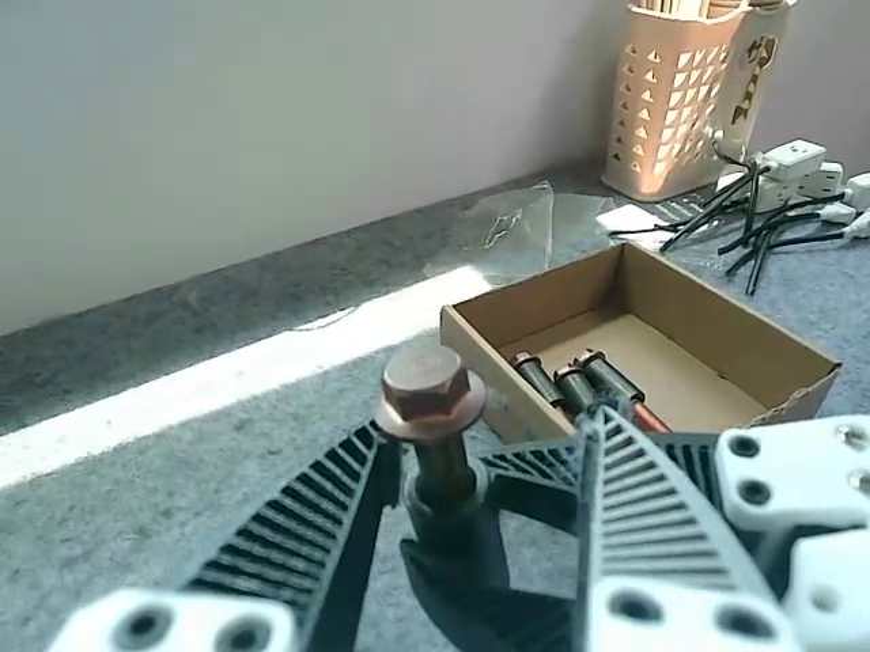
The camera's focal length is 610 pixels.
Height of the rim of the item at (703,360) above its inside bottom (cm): 5.1 cm
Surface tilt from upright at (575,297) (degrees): 1 deg
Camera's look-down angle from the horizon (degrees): 38 deg
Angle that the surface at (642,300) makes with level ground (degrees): 88 deg
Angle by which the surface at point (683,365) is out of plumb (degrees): 89 deg
